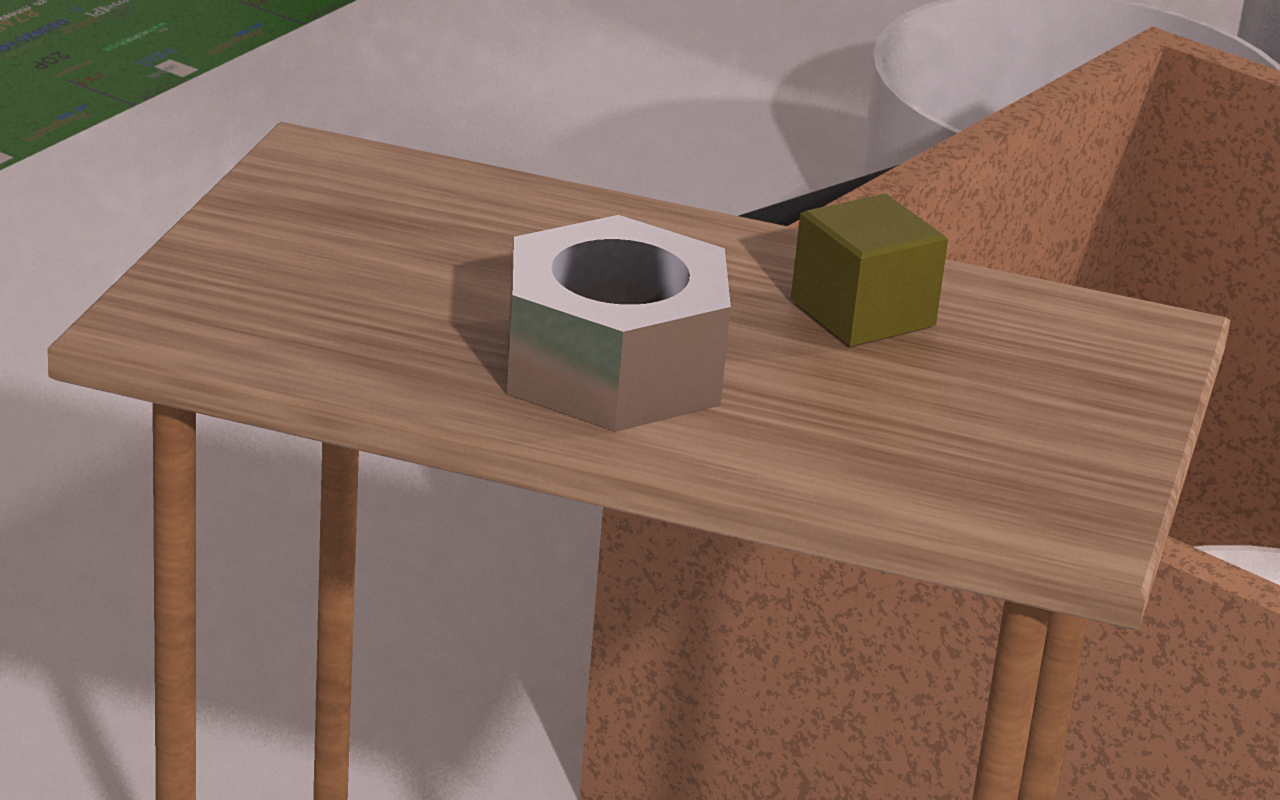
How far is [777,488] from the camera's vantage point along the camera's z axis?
521 millimetres

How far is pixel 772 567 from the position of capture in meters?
0.842

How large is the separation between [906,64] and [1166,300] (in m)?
0.215

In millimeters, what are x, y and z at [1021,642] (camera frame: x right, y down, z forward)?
(66, 42, 521)

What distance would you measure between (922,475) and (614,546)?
355 mm

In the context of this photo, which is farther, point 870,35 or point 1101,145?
point 870,35

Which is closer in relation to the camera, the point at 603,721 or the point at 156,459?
the point at 156,459

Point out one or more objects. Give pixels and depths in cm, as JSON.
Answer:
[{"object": "nut", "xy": [617, 343], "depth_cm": 52.5}]

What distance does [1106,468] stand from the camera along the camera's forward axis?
21.07 inches

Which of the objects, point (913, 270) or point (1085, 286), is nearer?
point (913, 270)

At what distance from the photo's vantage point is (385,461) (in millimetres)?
1092

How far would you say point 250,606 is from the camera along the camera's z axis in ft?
3.305

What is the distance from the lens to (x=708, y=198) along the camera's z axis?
129.5cm

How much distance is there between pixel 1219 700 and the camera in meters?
0.761

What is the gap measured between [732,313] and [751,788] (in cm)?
33.2

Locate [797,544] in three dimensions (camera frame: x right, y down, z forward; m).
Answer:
(0.027, 0.025, 0.517)

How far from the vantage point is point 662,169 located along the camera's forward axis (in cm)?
131.6

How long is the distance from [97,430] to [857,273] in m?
0.589
